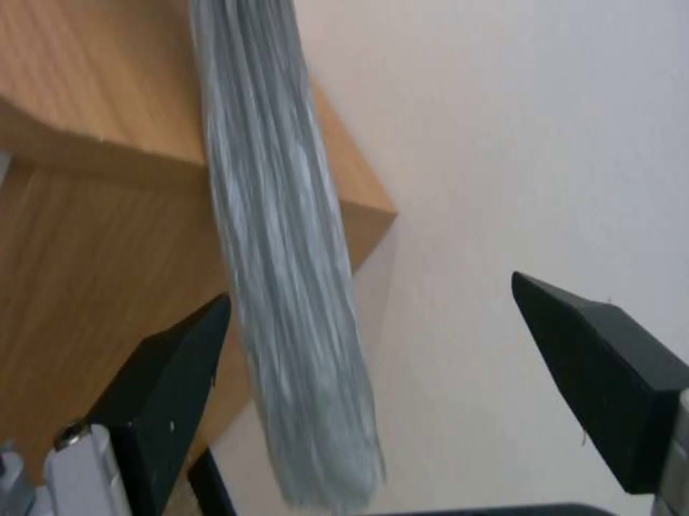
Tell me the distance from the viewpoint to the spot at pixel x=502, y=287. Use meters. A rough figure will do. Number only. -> 0.34
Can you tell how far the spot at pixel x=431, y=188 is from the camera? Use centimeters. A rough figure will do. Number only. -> 37
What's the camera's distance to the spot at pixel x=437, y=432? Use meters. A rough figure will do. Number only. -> 0.37
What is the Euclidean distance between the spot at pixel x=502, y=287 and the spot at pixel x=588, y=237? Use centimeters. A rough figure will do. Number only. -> 8
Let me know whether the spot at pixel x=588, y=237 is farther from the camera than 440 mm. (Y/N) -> N
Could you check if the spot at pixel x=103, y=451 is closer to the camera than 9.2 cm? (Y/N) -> Y
